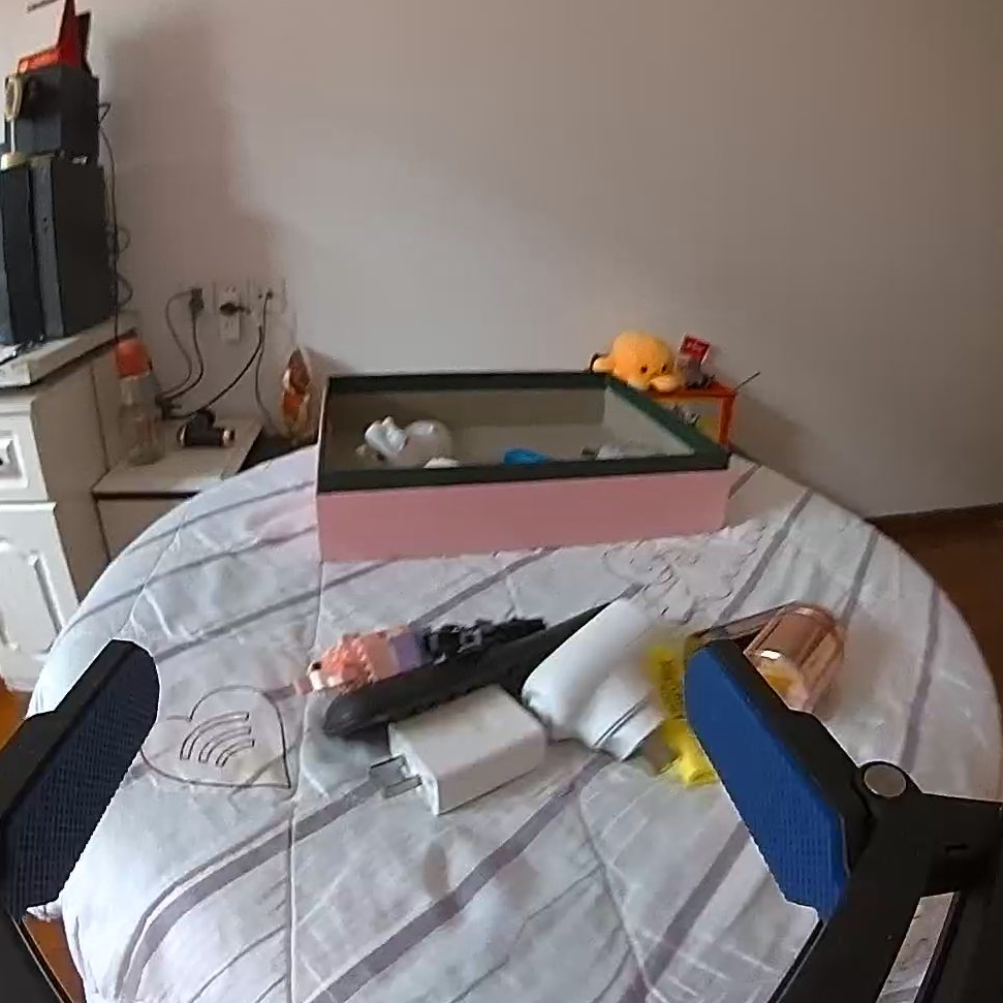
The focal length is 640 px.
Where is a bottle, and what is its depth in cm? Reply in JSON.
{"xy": [140, 421], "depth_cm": 123.6}
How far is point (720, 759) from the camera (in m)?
0.087
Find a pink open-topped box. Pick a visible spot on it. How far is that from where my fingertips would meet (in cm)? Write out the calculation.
Where the fingertips would meet: pixel (413, 626), depth ≈ 13.1 cm
Pink open-topped box: pixel (479, 505), depth ≈ 38.8 cm
Forward = object depth - fingertip depth = 38.8 - 13.1 = 25.7 cm
Right of the fingertips ≈ 4.0 cm
Down from the fingertips ≈ -0.7 cm
Straight-line distance = √(forward² + right² + down²) = √(25.7² + 4.0² + (-0.7)²) = 26.0 cm
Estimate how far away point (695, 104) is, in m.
1.318
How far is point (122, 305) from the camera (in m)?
1.405
